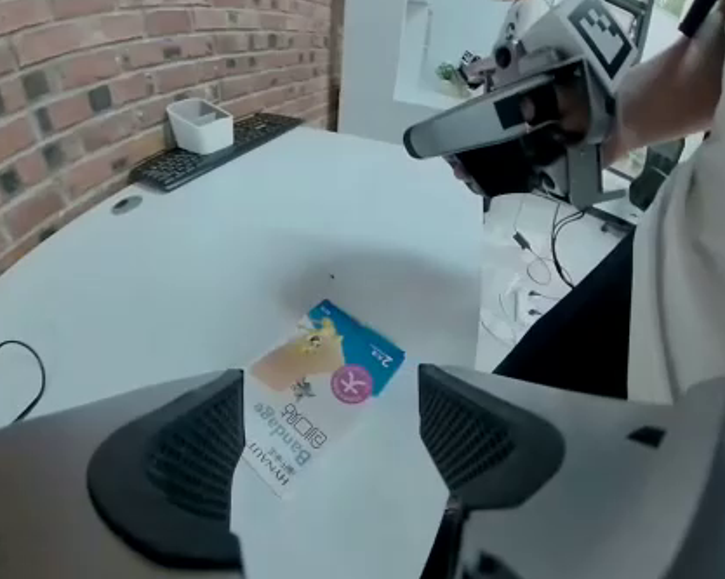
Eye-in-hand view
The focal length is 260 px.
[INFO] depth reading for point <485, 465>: 6.3cm
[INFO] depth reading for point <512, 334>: 115.1cm
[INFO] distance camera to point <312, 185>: 40.6cm
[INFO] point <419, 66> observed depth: 124.1cm
